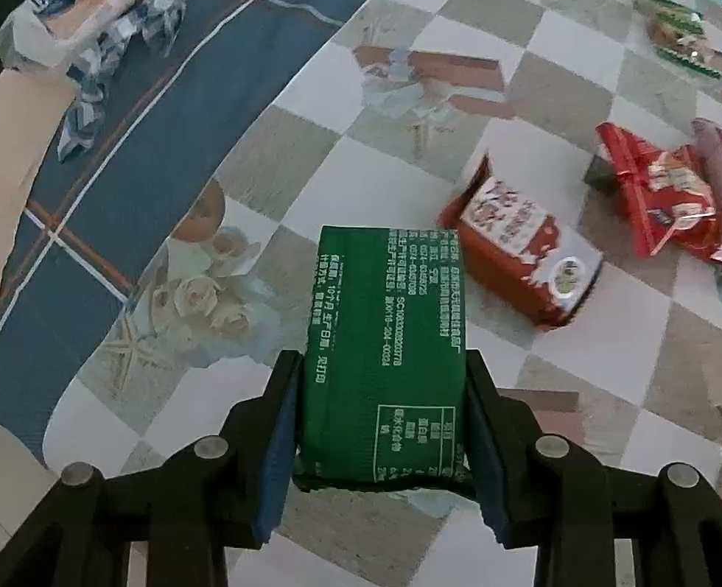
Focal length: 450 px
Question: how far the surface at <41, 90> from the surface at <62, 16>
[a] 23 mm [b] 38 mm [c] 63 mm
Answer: c

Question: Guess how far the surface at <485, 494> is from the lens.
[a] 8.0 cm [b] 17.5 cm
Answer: a

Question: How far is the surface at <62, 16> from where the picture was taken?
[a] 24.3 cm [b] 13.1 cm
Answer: a

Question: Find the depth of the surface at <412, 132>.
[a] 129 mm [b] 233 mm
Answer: b

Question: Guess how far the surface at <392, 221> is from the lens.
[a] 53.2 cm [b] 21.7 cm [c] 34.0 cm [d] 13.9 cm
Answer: b

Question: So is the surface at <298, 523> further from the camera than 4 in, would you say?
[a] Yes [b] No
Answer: a

